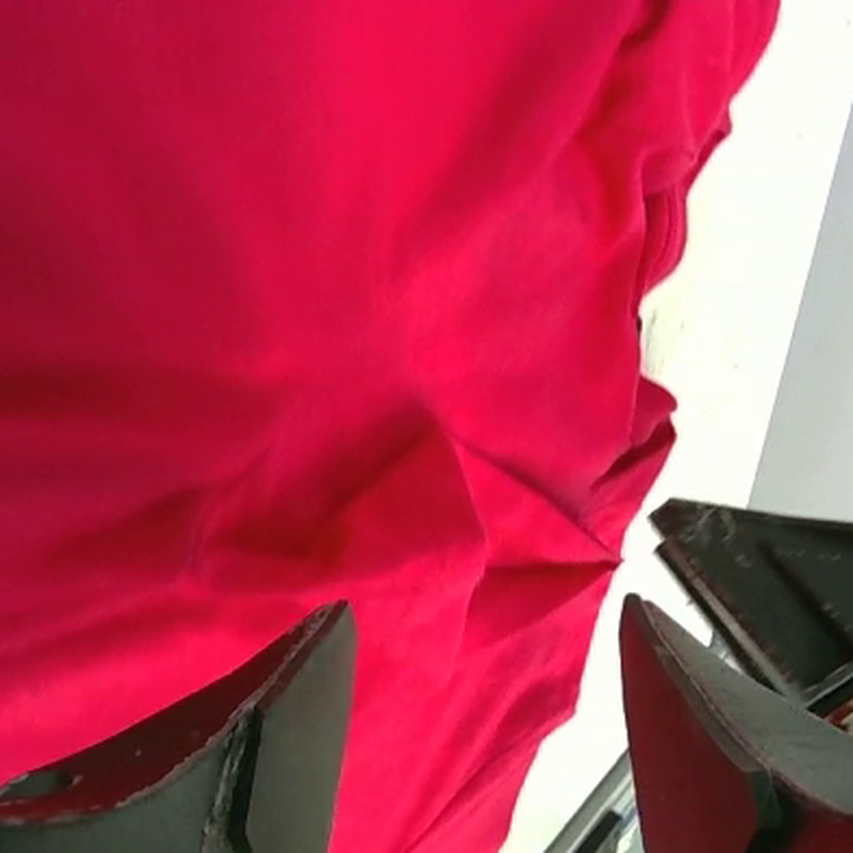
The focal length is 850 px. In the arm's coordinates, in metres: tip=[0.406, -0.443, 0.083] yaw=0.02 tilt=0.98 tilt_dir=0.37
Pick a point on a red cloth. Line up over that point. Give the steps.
Red cloth: pixel (209, 309)
Where the gripper would land: (251, 513)
Offset right in the image ≈ -0.002 m
Offset up in the image ≈ 0.046 m
Image right, in the arm's axes = (cos(yaw), sin(yaw)) = (cos(0.02), sin(0.02)) = (1.000, 0.020)
Image up, in the arm's axes = (-sin(yaw), cos(yaw)) = (-0.020, 1.000)
Move = offset right * image right + offset up * image up = -0.002 * (1.000, 0.020) + 0.046 * (-0.020, 1.000) = (-0.003, 0.046) m
Target = tip + move = (0.406, -0.443) + (-0.003, 0.046) = (0.403, -0.397) m
Length of the move = sqrt((-0.003)^2 + 0.046^2) = 0.046 m
Lined up already (within 0.02 m)? 0.046 >= 0.02, so no
